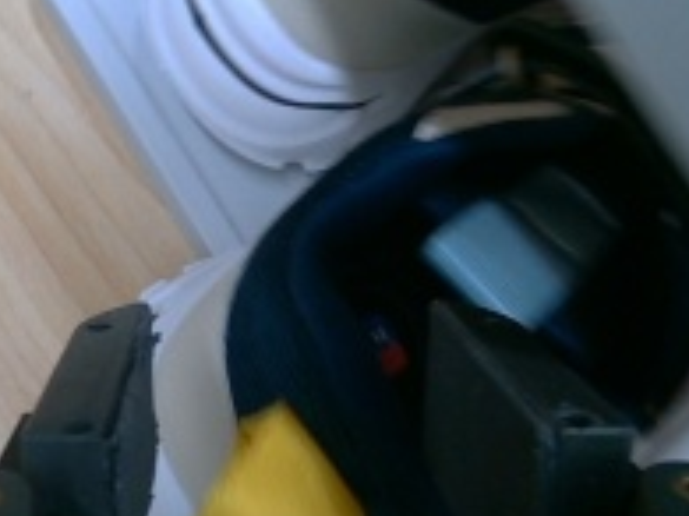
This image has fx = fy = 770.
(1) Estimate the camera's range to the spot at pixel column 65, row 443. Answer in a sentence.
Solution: The spot at pixel column 65, row 443 lies at roughly 0.066 m from the camera.
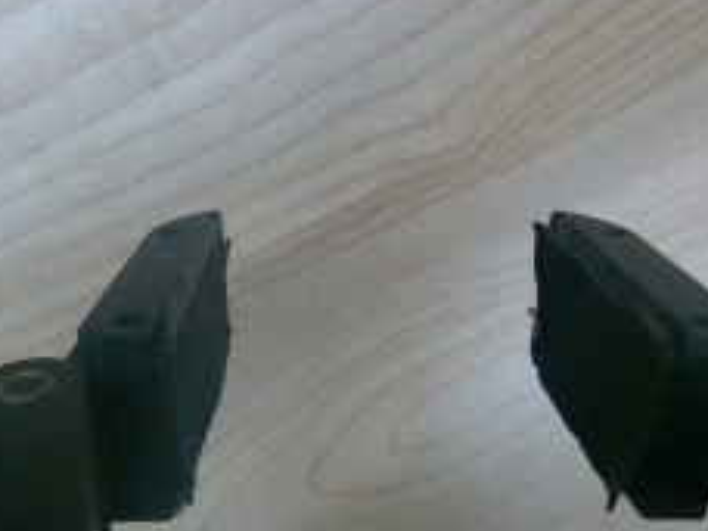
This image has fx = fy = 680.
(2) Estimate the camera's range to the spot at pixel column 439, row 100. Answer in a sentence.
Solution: The spot at pixel column 439, row 100 lies at roughly 0.161 m from the camera.
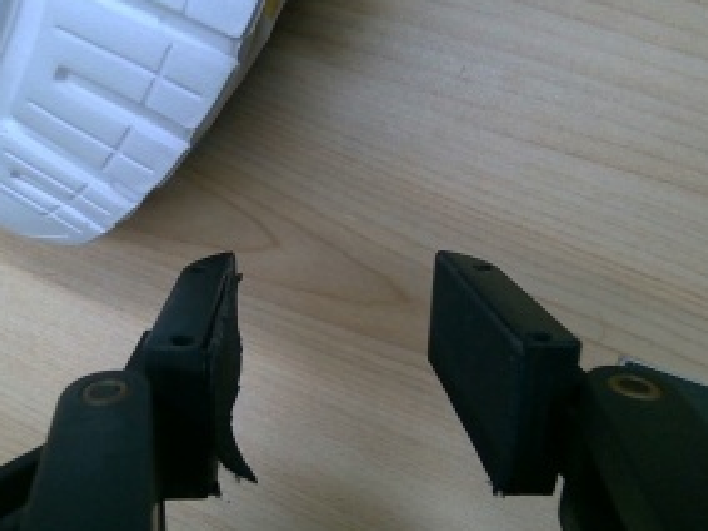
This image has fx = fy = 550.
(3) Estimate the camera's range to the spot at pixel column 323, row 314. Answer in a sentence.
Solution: The spot at pixel column 323, row 314 lies at roughly 0.156 m from the camera.
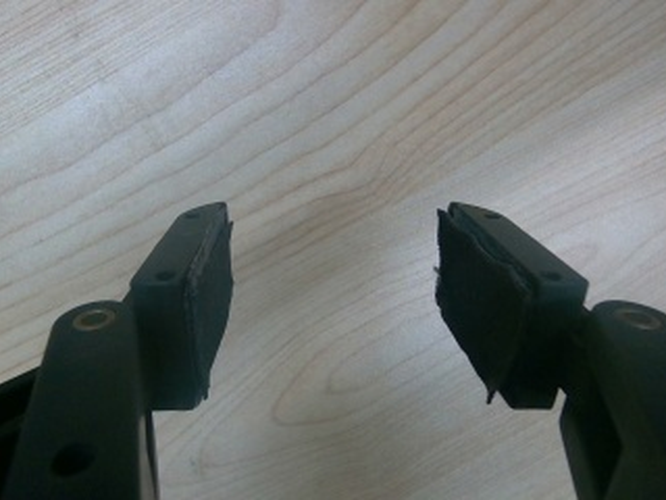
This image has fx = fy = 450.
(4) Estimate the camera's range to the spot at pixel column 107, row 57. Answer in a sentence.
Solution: The spot at pixel column 107, row 57 lies at roughly 0.150 m from the camera.
